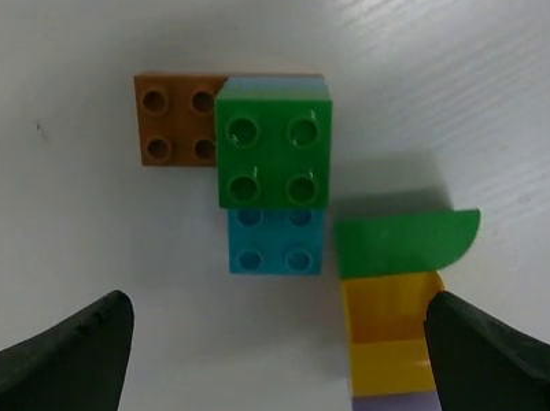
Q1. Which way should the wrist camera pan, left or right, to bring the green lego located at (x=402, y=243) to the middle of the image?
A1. right

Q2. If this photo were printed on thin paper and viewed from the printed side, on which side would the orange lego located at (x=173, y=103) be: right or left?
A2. left

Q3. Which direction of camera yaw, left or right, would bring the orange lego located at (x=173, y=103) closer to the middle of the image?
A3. left

